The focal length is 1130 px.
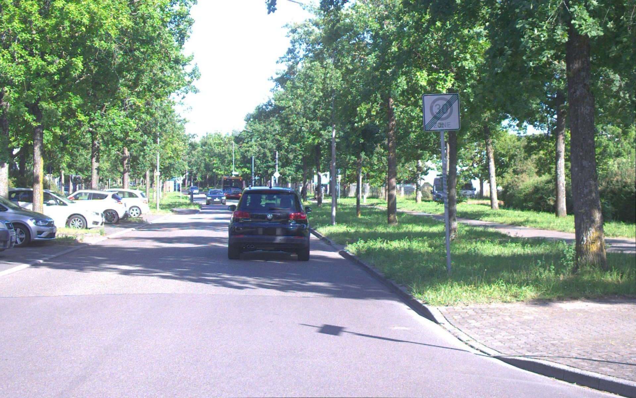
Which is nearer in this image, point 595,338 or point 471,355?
point 471,355

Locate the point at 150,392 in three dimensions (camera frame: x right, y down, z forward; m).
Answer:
(-1.28, 1.52, 8.76)

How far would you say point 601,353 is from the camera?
36.4ft

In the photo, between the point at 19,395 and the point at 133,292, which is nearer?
the point at 19,395

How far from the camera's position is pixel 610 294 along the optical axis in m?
15.1

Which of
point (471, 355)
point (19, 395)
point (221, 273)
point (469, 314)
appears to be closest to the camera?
point (19, 395)

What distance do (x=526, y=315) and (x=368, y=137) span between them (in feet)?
118

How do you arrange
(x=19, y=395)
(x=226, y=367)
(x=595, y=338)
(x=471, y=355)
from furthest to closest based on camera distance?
(x=595, y=338), (x=471, y=355), (x=226, y=367), (x=19, y=395)

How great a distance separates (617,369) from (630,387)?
0.84 m

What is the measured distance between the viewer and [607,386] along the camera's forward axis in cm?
944

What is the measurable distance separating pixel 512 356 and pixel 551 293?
4.22m

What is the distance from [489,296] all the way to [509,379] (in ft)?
17.9

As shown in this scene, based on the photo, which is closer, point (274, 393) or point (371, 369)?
point (274, 393)

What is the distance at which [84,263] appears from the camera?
24.5m

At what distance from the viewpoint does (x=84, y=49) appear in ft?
116

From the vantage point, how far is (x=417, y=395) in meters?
9.01

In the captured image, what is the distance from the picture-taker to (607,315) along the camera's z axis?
13800 mm

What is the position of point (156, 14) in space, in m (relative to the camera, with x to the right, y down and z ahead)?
(-4.43, -5.00, 31.58)

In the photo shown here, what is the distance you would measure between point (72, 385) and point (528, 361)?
4.32 m

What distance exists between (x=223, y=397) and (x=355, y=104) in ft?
117

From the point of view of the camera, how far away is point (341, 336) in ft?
41.4

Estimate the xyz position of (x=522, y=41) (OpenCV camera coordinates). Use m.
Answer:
(2.94, -2.16, 16.10)

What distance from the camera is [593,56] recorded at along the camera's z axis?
16.5 metres
